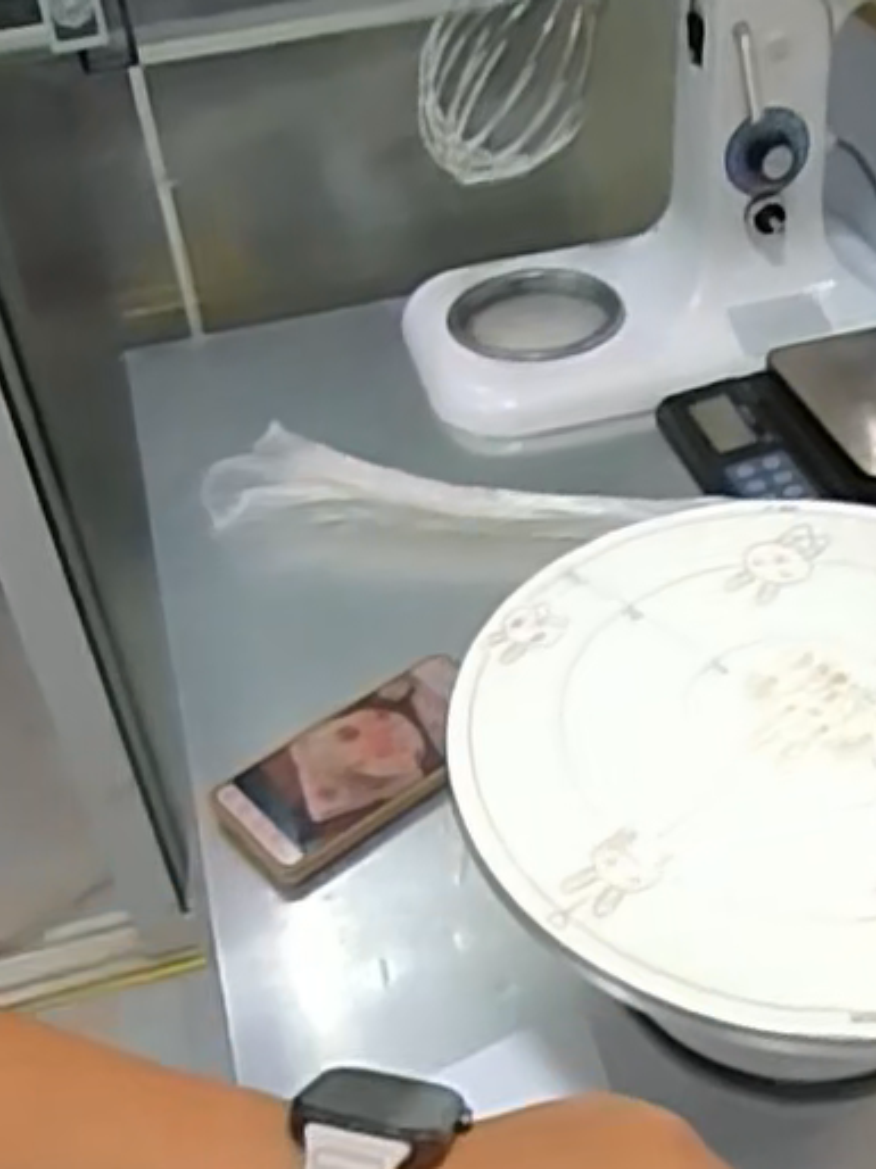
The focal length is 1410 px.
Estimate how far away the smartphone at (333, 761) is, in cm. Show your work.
Opposite edges: (219, 825), (457, 667)
Actual size across the line of sight ≈ 15.3 cm
Apparent size = √((457 − 219)² + (825 − 667)²) = 286 px
Distance from the camera = focal length × actual size ÷ apparent size = 1410 × 15.3 ÷ 286 = 75.4 cm
